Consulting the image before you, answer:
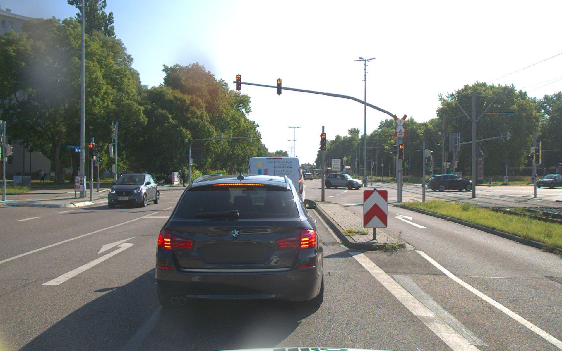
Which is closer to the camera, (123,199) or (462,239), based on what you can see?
(462,239)

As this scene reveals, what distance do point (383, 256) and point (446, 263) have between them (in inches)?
46.2

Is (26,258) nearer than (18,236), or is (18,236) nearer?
(26,258)

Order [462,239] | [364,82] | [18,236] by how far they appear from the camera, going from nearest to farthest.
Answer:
[462,239], [18,236], [364,82]

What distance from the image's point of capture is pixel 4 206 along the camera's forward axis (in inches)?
946

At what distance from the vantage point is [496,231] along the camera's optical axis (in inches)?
509

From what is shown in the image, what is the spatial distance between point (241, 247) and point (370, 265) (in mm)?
3840

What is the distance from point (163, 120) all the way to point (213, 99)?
12234 mm

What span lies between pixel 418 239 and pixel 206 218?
7140mm

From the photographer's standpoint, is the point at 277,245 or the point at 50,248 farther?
the point at 50,248

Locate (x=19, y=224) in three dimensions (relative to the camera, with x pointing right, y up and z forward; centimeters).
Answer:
(-854, -159, 1516)

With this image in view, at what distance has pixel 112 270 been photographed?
7545 mm

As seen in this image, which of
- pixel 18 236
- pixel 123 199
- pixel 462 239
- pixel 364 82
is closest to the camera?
pixel 462 239

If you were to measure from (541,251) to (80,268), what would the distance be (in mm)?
8936

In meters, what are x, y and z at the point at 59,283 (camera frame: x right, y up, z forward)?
(-3.19, -1.49, 6.67)

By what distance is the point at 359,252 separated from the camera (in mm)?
9045

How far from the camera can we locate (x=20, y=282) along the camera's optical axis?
6744 mm

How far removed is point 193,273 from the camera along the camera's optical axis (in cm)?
447

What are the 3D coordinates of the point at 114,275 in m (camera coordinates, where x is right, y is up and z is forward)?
(-2.58, -1.47, 7.11)

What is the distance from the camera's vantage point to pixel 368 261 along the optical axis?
8.29 metres

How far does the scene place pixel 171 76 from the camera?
6808 centimetres

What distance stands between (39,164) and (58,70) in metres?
29.0

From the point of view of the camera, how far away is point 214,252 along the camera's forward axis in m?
4.52
